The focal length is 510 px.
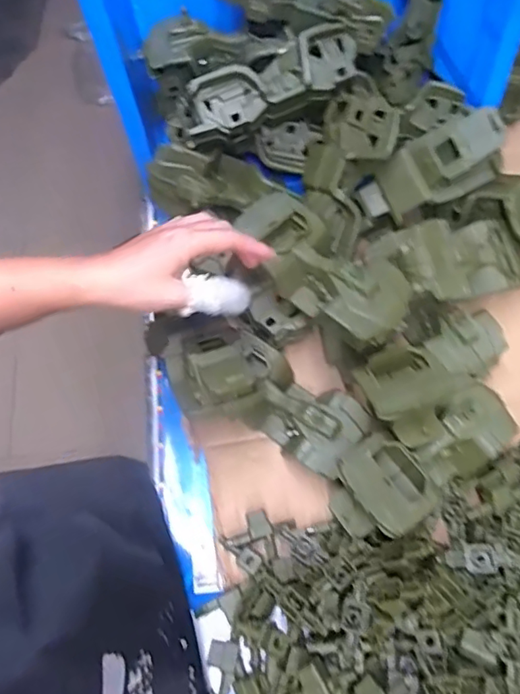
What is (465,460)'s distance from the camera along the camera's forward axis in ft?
1.563

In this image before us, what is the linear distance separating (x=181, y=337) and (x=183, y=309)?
105 millimetres

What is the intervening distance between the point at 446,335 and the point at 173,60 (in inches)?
15.82

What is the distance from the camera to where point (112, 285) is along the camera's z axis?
1.163 ft

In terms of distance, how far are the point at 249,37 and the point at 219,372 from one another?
37.3 cm

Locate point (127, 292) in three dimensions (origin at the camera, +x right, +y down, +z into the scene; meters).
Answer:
(-0.094, -0.038, 0.359)

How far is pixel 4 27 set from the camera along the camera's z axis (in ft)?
4.980

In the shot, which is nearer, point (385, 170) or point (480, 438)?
point (480, 438)

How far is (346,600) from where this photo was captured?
1.430ft

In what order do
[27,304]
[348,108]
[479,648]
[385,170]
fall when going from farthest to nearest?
[385,170] → [348,108] → [479,648] → [27,304]

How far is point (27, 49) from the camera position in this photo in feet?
5.356

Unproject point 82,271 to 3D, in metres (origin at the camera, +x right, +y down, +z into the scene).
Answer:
(-0.123, -0.053, 0.351)

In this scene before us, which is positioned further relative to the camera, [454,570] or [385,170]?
[385,170]

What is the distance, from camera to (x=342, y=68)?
0.492 metres

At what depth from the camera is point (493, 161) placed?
517mm

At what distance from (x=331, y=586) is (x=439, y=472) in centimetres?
14.7

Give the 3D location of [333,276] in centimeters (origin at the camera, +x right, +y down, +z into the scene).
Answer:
(6.4, -6.2, 44.3)

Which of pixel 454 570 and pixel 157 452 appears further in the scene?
pixel 157 452

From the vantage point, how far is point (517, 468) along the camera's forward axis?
0.490m

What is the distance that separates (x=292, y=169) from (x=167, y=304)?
0.292 m

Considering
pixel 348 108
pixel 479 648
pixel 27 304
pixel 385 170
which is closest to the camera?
pixel 27 304

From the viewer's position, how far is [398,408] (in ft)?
1.422

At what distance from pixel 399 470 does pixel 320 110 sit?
0.378m
